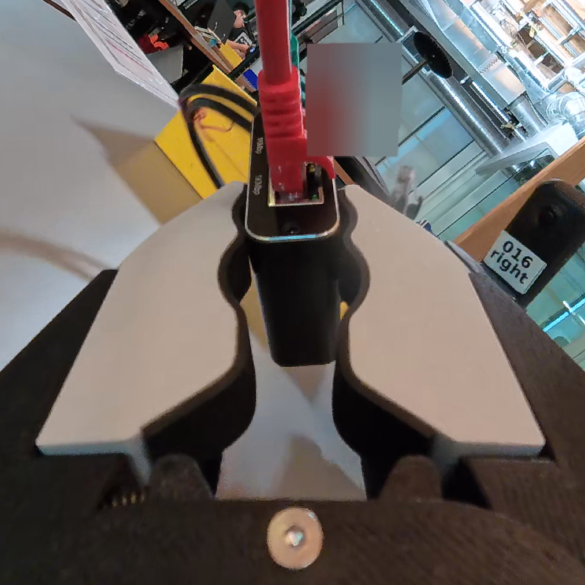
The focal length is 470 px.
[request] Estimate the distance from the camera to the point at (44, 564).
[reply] Depth: 5.4 centimeters.
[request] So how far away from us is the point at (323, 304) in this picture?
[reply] I'd estimate 12.0 centimeters.
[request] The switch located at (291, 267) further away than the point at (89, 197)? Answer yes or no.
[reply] no
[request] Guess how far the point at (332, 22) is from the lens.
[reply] Maybe 152.2 centimeters.
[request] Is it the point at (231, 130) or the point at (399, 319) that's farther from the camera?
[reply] The point at (231, 130) is further.
